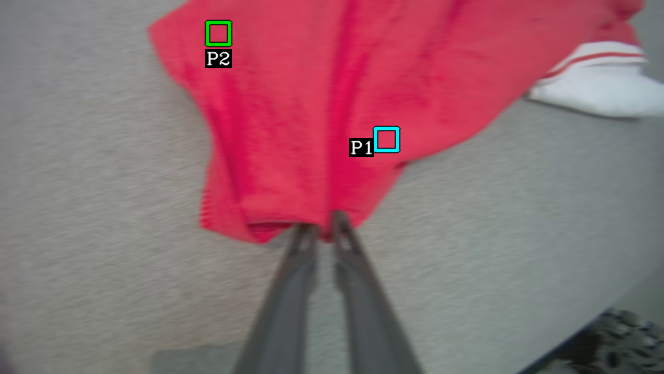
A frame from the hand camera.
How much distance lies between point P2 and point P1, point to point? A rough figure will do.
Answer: Approximately 5 inches.
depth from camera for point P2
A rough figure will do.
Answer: Approximately 6 inches.
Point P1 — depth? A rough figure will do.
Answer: Approximately 6 inches.
